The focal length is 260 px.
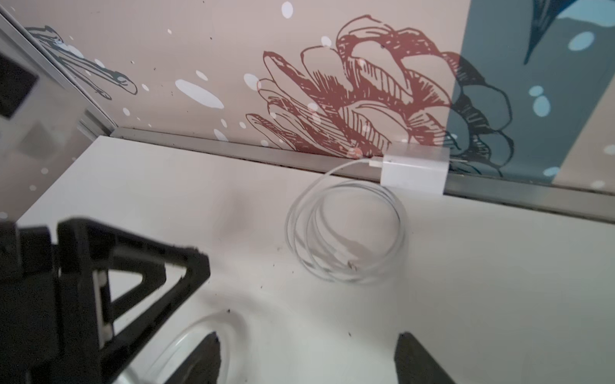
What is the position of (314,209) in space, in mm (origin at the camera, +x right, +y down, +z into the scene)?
(7, 16, 243)

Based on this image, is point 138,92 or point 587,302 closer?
point 587,302

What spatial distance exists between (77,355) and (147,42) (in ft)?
1.002

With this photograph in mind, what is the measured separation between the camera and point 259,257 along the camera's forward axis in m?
0.230

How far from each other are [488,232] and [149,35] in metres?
0.369

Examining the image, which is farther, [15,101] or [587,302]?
[587,302]

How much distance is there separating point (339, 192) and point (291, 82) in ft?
0.366

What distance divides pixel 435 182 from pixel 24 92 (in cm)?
25.3

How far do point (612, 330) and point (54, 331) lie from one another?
27.2 centimetres

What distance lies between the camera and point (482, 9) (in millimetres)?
162

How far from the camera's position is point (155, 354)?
8.07 inches

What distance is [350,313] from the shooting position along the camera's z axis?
0.185 m

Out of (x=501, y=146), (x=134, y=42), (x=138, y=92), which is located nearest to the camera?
(x=501, y=146)

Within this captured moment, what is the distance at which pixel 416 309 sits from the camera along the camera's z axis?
0.577 feet

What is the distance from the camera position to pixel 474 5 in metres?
0.162

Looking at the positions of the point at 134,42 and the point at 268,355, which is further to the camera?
the point at 134,42

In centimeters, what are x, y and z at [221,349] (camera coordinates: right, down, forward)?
(-6.5, 11.2, 19.4)

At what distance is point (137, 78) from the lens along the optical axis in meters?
0.347

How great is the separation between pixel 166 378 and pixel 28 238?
0.151 m

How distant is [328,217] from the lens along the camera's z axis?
235 mm

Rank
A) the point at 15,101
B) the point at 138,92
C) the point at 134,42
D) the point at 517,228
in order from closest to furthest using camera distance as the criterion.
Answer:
1. the point at 15,101
2. the point at 517,228
3. the point at 134,42
4. the point at 138,92

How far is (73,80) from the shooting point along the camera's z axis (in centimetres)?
41.2

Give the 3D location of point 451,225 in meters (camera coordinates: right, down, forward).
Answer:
(0.113, 0.025, 0.202)
